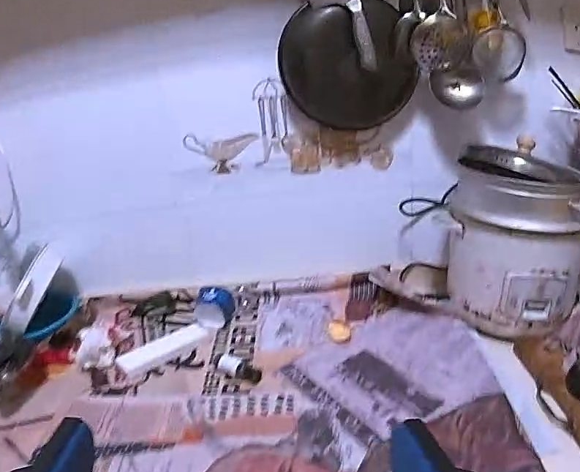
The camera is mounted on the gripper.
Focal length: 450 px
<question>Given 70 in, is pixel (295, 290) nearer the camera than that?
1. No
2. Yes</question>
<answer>2. Yes</answer>
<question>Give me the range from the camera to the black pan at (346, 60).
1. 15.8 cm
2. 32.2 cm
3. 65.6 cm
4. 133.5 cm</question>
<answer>3. 65.6 cm</answer>
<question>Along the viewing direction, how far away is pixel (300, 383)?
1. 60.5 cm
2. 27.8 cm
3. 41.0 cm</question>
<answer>1. 60.5 cm</answer>
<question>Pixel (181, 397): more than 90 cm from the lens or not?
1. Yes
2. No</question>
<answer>2. No</answer>
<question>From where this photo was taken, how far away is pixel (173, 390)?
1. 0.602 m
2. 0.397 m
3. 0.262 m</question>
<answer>1. 0.602 m</answer>
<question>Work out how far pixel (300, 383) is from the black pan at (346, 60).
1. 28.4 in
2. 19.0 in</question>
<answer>2. 19.0 in</answer>
